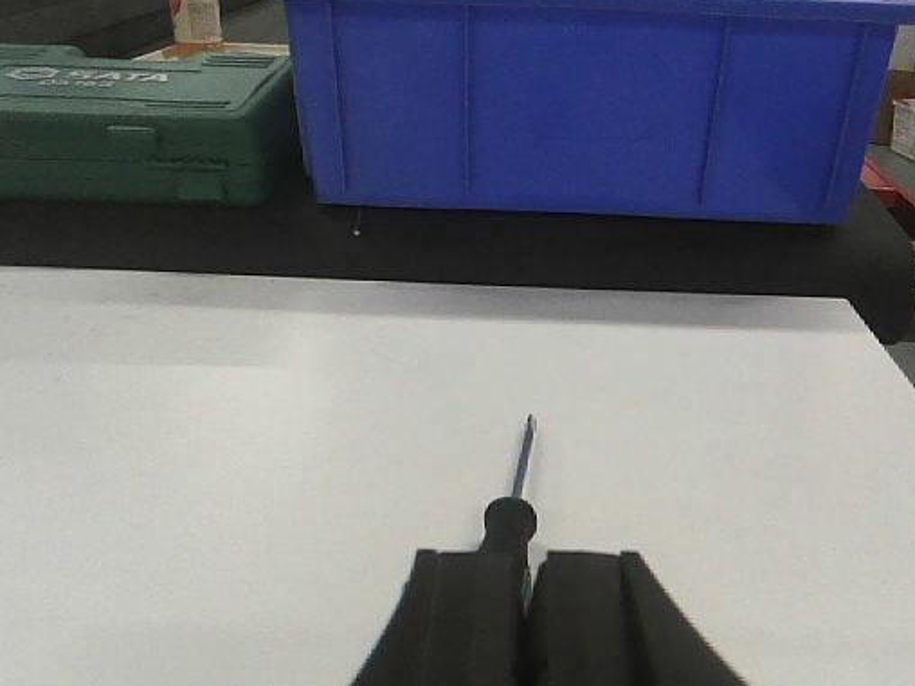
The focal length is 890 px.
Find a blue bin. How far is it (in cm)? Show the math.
Pixel: (638, 96)
Edge pixels: (299, 100), (878, 100)
Apparent span = 878 - 299 = 579 px
Actual span: about 44.3 cm
Depth = focal length * actual span / apparent span = 890 * 44.3 / 579 = 68.1 cm
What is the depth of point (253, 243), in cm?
71.5
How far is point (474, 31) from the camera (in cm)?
66.3
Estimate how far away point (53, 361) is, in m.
0.58
